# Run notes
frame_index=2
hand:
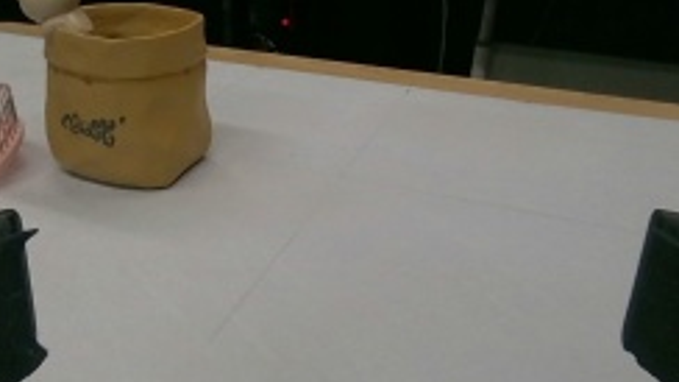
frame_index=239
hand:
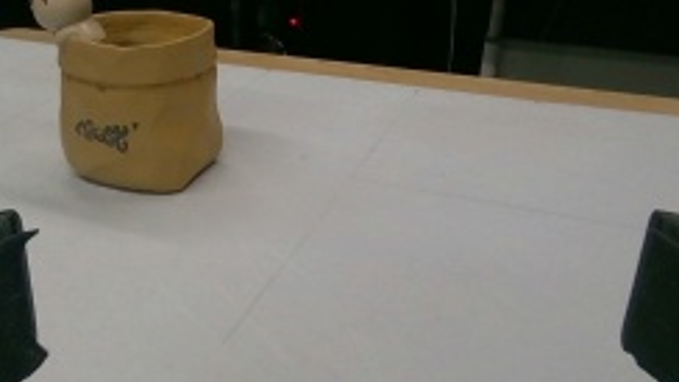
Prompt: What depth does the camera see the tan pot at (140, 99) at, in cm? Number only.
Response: 28.4

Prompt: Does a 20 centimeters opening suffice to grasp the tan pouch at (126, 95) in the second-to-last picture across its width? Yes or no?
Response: Yes.

